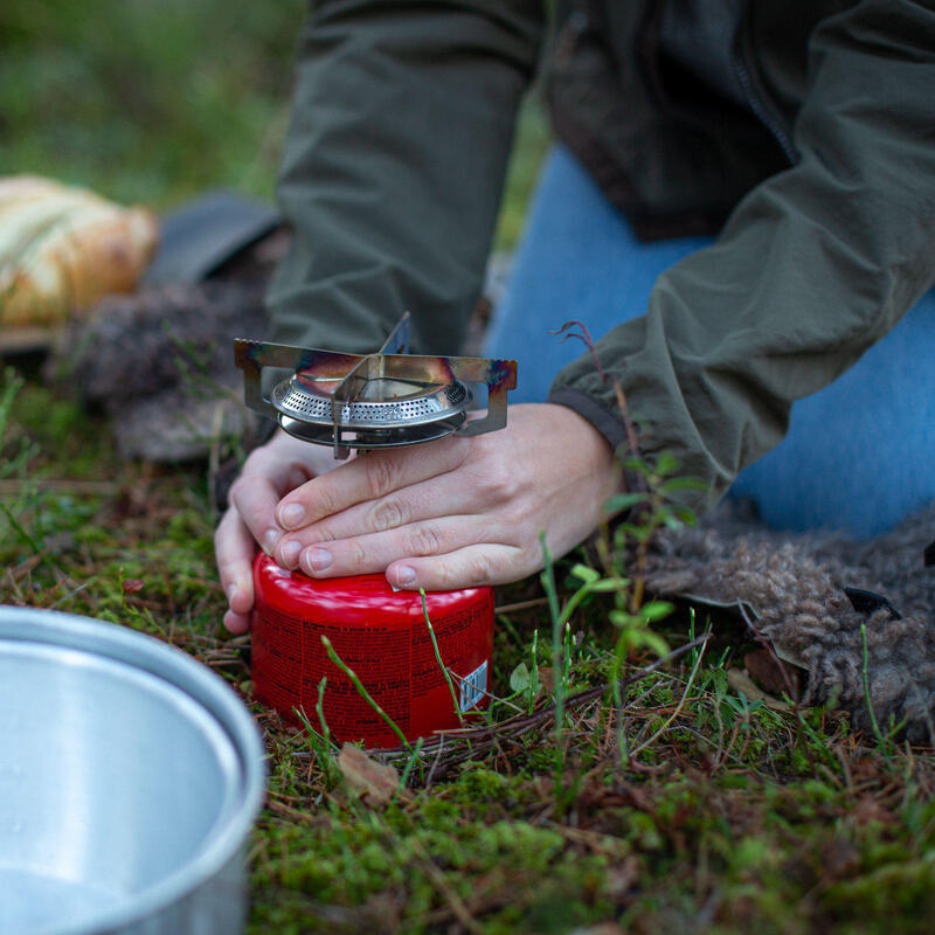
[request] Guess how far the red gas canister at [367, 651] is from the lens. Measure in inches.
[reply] 23.5 in
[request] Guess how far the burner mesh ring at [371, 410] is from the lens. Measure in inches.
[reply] 23.4 in
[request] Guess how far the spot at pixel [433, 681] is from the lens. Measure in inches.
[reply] 24.0 in
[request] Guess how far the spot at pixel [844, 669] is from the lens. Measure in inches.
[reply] 24.4 in
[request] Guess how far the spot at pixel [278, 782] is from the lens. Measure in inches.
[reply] 23.0 in
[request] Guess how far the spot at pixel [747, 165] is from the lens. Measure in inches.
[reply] 34.5 in
